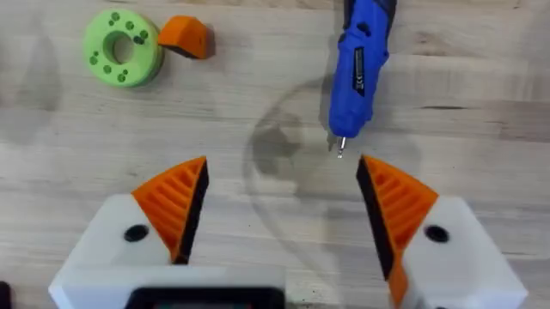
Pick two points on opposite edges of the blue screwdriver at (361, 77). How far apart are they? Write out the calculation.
Actual size ≈ 4.5 cm
Edges: (335, 73), (377, 80)
Apparent size = √((377 - 335)² + (80 - 73)²) = 43 px
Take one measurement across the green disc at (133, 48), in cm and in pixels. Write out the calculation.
Actual size ≈ 9.0 cm
Edges: (83, 48), (161, 48)
Apparent size = 161 - 83 = 78 px
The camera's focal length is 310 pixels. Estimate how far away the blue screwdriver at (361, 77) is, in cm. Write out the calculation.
Depth = focal length × actual size / apparent size = 310 × 4.5 / 43 = 32.4 cm
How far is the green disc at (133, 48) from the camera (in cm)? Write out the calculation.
Depth = focal length × actual size / apparent size = 310 × 9.0 / 78 = 35.8 cm
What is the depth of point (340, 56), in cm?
33.6
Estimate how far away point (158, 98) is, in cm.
38.9
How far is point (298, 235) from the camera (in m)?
0.401
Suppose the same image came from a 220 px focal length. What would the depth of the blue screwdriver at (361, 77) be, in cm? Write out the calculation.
Depth = focal length × actual size / apparent size = 220 × 4.5 / 43 = 23.0 cm
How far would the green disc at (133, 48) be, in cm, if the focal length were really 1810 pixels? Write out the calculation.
Depth = focal length × actual size / apparent size = 1810 × 9.0 / 78 = 208.8 cm
